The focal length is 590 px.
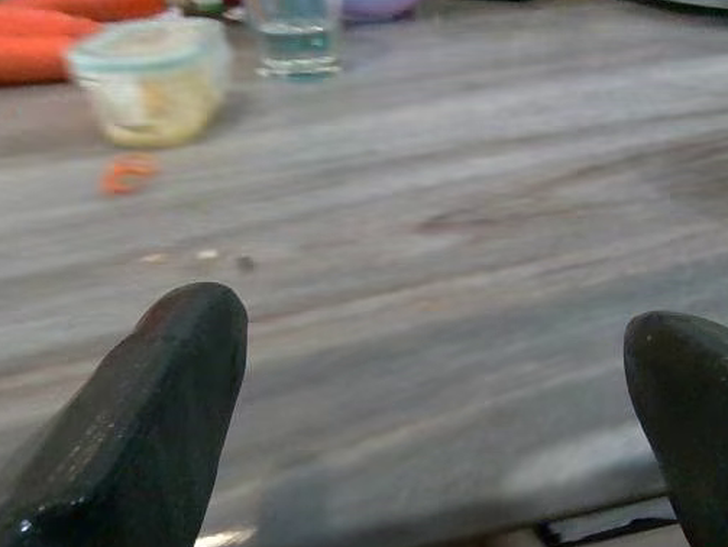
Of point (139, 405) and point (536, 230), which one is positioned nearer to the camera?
point (139, 405)

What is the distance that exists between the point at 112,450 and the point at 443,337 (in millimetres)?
119

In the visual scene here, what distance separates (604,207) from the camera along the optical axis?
0.232 meters

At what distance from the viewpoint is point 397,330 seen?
0.568 ft

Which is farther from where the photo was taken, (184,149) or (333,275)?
(184,149)

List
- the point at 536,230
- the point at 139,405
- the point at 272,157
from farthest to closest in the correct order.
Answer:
the point at 272,157, the point at 536,230, the point at 139,405

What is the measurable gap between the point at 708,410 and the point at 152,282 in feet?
0.566

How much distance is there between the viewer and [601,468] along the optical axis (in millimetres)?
132

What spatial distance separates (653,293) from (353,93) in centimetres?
24.5

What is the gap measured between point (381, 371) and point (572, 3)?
59.5 centimetres

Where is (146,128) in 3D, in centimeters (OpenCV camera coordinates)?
(-10.7, -7.2, 29.9)

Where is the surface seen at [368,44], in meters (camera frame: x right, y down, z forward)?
(0.005, -0.185, 0.478)

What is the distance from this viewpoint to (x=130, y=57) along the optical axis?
287 mm

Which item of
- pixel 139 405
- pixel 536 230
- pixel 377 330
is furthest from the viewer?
pixel 536 230

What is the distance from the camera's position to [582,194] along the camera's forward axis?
0.241 meters

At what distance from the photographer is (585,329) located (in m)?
0.169

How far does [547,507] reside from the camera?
5.14 inches

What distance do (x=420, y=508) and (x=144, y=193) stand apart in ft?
0.631

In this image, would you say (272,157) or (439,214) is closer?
(439,214)

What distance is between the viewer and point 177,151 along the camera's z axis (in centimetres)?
30.3

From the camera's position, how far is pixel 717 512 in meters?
0.072

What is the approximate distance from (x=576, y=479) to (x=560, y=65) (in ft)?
1.152

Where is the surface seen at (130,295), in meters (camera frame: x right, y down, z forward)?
(-0.075, 0.007, 0.195)
